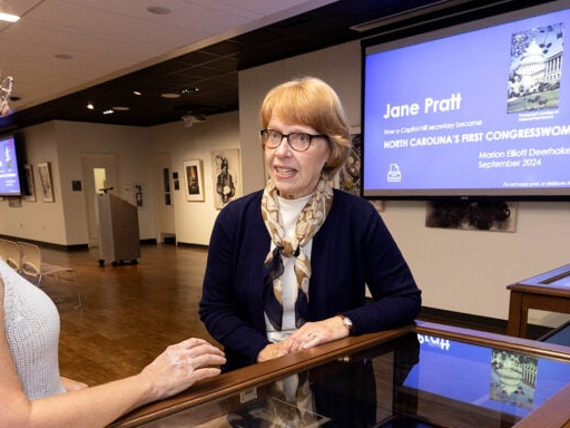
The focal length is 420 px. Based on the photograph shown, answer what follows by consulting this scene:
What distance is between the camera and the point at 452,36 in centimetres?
365

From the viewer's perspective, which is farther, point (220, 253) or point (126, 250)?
point (126, 250)

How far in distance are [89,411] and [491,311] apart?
397 centimetres

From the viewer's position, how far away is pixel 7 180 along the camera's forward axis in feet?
37.0

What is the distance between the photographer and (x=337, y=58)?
4625 mm

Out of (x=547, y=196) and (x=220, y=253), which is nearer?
(x=220, y=253)

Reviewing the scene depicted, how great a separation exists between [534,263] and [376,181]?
161 cm

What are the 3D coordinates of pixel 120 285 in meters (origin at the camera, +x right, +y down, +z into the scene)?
(-2.43, 1.06, 6.21)

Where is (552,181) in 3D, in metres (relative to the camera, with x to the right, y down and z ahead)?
(2.12, -0.26, 3.27)

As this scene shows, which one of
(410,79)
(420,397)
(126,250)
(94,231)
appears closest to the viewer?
(420,397)

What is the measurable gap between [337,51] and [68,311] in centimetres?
430

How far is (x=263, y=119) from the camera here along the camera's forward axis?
1.38 meters

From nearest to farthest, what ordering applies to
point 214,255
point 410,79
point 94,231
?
point 214,255 → point 410,79 → point 94,231

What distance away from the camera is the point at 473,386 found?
1.00m

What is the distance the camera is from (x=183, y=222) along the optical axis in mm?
10183

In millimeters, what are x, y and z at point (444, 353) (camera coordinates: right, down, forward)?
(412, 360, 1072)

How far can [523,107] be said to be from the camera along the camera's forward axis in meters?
3.34

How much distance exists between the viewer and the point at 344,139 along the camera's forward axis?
1.37m

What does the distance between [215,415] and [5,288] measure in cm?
42

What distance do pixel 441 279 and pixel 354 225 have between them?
3185 mm

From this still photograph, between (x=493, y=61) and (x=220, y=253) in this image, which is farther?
(x=493, y=61)

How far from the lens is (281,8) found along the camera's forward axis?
3565 millimetres

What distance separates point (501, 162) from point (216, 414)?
3438 mm
